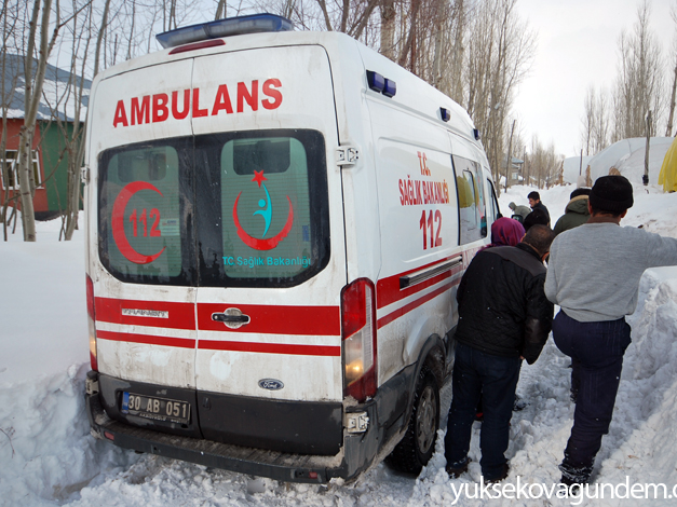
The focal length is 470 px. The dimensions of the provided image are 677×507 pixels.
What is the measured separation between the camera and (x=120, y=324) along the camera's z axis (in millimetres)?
2867

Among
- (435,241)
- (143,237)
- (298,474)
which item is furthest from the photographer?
(435,241)

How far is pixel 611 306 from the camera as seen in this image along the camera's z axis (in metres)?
2.53

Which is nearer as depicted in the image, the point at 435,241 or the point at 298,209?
the point at 298,209

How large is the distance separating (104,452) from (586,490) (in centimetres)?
305

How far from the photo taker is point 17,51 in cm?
1023

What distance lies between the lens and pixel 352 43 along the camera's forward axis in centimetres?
253

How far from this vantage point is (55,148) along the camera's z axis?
21210 millimetres

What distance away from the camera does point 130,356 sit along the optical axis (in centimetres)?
284

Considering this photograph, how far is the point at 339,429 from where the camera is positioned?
2.41 metres

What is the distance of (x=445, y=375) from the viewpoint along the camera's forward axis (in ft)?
11.7

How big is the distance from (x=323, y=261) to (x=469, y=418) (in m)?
1.59

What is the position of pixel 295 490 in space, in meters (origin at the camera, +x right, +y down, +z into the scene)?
(-0.27, 1.49, 2.94)

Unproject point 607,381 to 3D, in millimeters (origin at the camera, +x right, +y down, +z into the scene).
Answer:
(1474, 702, 2580)

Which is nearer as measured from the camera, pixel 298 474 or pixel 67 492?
pixel 298 474

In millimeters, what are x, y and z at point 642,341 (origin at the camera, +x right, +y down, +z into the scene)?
(2517, 728, 3894)

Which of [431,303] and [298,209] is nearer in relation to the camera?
[298,209]

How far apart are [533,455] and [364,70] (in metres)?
2.57

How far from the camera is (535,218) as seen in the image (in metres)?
4.32

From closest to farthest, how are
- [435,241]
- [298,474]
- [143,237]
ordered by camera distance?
[298,474], [143,237], [435,241]

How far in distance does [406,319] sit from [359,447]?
0.81 meters

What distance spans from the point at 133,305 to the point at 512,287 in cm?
233

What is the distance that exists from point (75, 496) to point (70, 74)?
12.7 meters
